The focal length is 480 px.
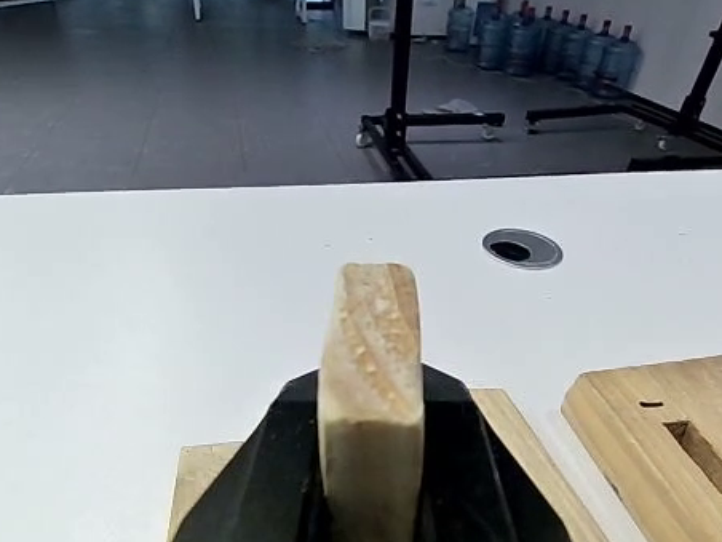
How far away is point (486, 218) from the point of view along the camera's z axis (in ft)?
1.339

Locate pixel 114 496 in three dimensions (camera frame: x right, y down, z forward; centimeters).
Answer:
(-9.8, 9.0, 18.9)

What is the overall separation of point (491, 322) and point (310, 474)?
0.244 m

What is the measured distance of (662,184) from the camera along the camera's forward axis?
18.92 inches

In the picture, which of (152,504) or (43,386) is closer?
(152,504)

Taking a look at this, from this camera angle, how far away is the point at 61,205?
394 mm

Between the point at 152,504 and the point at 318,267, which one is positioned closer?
the point at 152,504

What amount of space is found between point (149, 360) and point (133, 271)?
0.092 m

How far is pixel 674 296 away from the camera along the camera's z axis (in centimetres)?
31.9

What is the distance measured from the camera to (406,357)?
2.58 inches

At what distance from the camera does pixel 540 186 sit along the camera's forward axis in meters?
0.469

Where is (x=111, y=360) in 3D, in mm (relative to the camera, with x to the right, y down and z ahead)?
(-129, 47, 254)

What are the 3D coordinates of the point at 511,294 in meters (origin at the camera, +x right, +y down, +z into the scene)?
(0.099, 0.016, 0.315)

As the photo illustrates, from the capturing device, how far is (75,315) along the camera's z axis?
28.5 centimetres

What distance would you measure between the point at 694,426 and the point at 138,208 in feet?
1.280

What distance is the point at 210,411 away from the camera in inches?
8.91

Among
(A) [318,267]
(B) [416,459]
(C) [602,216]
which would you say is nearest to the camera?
(B) [416,459]

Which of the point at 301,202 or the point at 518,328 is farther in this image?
the point at 301,202

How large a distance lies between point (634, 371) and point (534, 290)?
4.28 inches

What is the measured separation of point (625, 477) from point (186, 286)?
0.858ft

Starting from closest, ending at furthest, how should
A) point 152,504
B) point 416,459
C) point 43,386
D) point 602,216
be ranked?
point 416,459 → point 152,504 → point 43,386 → point 602,216

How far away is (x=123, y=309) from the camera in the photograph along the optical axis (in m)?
0.290

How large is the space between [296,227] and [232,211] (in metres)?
0.056
